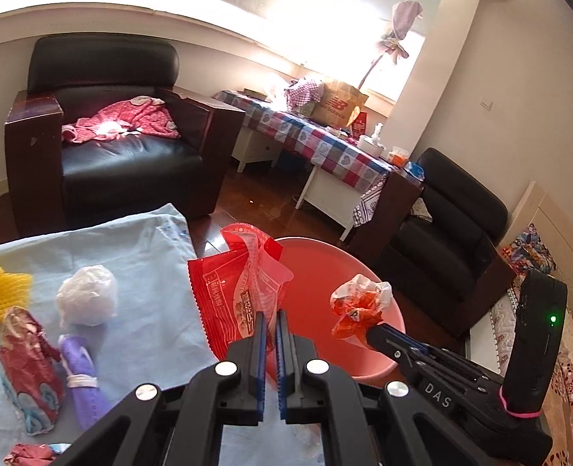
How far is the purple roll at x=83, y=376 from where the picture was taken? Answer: 126 millimeters
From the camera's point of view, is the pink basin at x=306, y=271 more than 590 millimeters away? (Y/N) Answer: N
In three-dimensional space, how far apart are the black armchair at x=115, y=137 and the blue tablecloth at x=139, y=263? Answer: 816 millimeters
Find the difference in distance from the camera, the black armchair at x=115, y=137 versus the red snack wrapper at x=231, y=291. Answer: 646 millimeters
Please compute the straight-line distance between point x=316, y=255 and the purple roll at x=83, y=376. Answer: 345 millimeters
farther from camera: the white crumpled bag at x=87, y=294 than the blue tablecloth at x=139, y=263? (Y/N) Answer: N
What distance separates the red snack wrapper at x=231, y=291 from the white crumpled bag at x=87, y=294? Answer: 145 millimeters
